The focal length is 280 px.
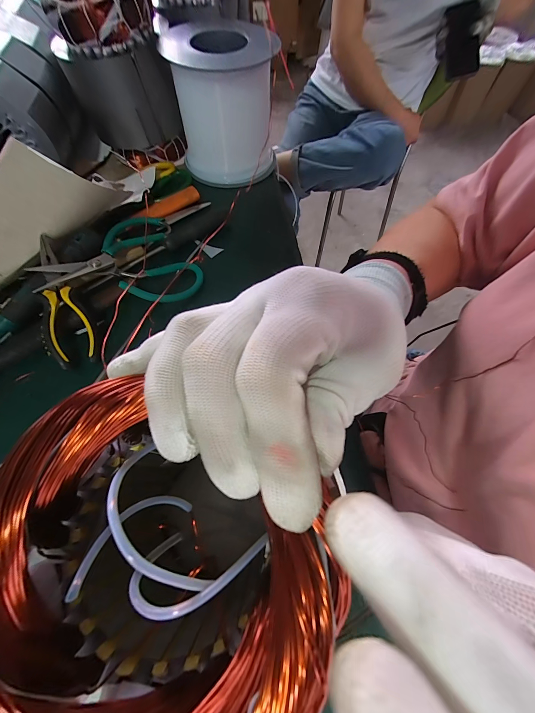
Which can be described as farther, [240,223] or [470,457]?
[240,223]

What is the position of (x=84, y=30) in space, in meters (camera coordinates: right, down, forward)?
(-0.227, -0.405, 0.347)

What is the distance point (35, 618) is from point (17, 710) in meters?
0.02

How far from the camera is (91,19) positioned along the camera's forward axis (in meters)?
0.33

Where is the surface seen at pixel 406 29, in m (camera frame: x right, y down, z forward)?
(0.369, -0.865, 0.741)

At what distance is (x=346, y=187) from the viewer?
2.474ft

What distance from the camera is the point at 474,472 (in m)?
0.22

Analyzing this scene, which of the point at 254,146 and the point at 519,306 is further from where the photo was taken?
the point at 254,146

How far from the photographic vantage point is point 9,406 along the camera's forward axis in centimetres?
31.0

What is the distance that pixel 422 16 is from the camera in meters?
0.69

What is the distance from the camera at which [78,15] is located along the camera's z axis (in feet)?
1.10

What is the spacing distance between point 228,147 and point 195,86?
8.2cm

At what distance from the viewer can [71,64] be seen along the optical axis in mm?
370

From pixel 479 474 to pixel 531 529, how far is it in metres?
0.05

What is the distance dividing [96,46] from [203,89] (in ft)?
0.49

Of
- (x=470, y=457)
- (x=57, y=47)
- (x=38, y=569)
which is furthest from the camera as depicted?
(x=57, y=47)

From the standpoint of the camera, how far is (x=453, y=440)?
253mm

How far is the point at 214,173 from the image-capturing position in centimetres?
44.5

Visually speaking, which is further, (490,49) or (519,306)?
(490,49)

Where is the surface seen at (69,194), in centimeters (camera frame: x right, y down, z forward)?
(-22.6, -18.5, 31.9)

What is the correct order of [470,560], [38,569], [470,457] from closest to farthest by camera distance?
1. [470,560]
2. [38,569]
3. [470,457]

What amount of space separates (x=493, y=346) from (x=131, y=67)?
20.63 inches

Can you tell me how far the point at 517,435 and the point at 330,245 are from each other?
4.896 ft
